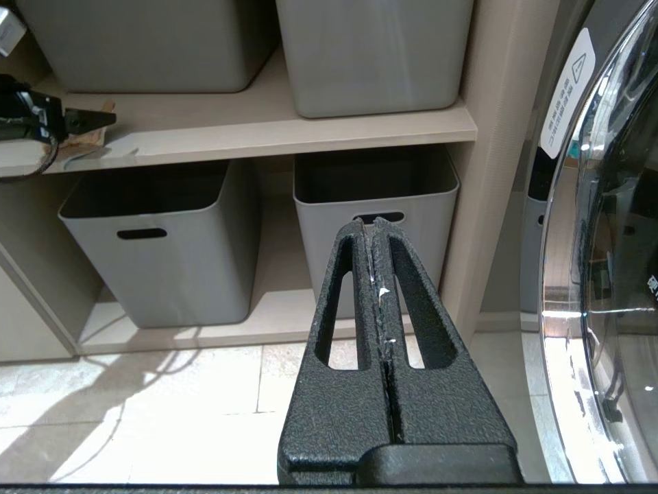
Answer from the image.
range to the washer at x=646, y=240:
281 mm
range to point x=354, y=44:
550 mm
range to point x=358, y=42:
548 mm
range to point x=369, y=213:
671 mm
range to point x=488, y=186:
581 mm
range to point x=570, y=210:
364 mm
